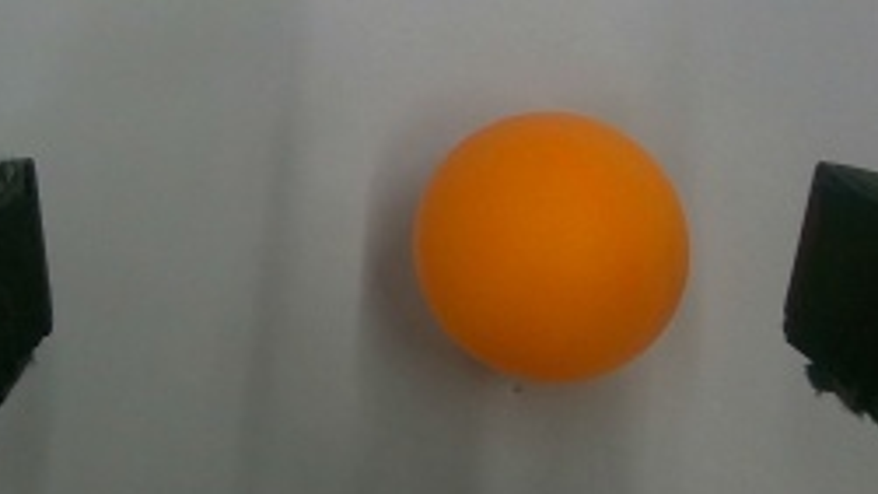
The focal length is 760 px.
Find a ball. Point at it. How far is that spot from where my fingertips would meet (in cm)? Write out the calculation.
Where the fingertips would meet: pixel (414, 187), depth ≈ 11.4 cm
Ball: pixel (550, 243), depth ≈ 10.4 cm
Ahead = object depth − fingertip depth = 10.4 − 11.4 = -1.0 cm
Right of the fingertips ≈ 1.8 cm
Down from the fingertips ≈ 0.7 cm
Distance = √(ahead² + right² + down²) = √((-1.0)² + 1.8² + 0.7²) = 2.2 cm
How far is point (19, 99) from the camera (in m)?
0.16
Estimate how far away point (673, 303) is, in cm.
11.0
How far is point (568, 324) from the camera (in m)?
0.10
